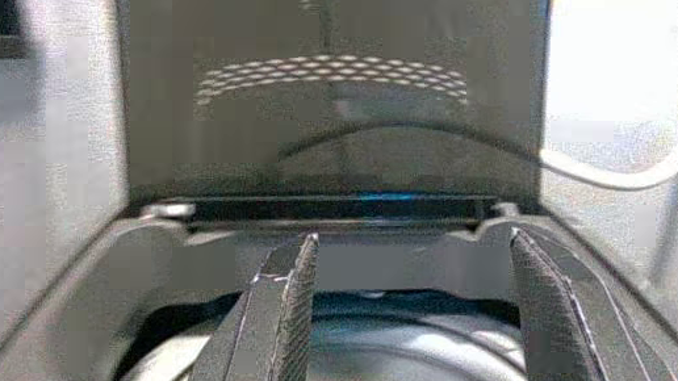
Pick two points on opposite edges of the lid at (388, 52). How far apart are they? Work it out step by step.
True span ≈ 38.7 cm
Edge pixels: (123, 51), (545, 54)
Apparent span = √((545 - 123)² + (54 - 51)²) = 422 px
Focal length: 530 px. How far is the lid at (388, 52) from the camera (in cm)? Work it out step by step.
Distance = focal length · true span / apparent span = 530 · 38.7 / 422 = 48.6 cm
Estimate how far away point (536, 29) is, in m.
0.496
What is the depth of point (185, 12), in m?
0.471
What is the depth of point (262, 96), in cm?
49.9
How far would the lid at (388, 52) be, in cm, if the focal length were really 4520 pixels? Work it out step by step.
Distance = focal length · true span / apparent span = 4520 · 38.7 / 422 = 414.5 cm
